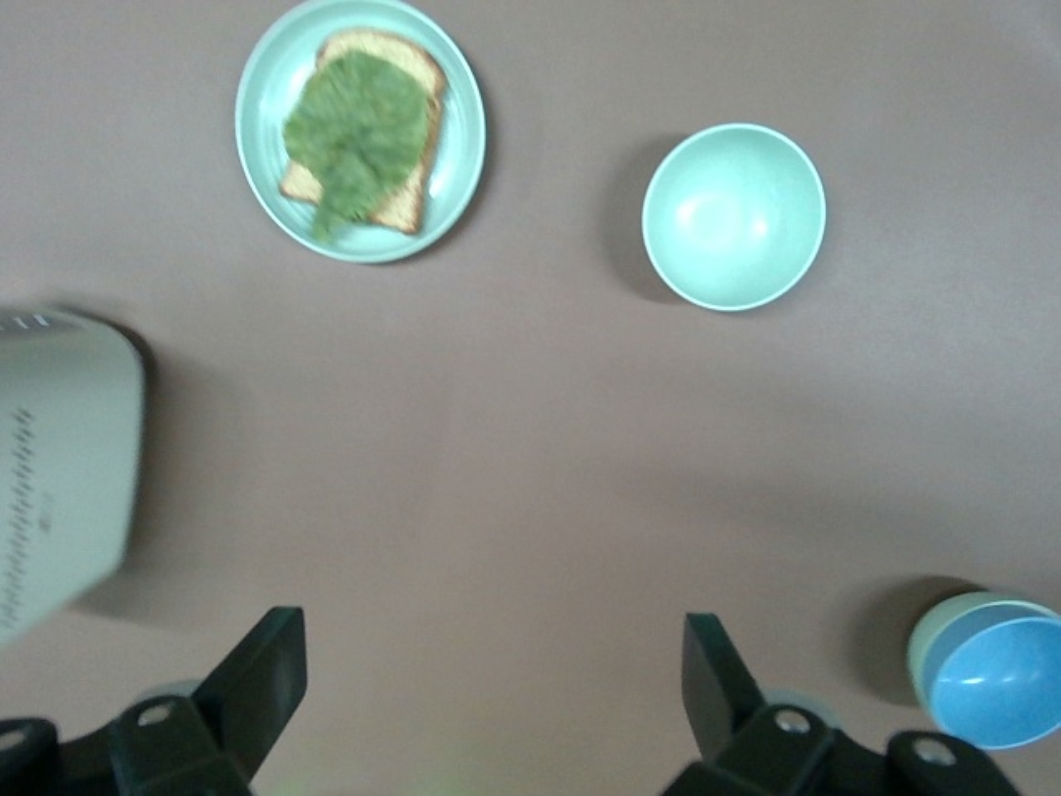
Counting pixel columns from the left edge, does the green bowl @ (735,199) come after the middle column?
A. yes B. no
A. yes
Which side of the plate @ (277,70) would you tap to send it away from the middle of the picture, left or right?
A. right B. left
A. right
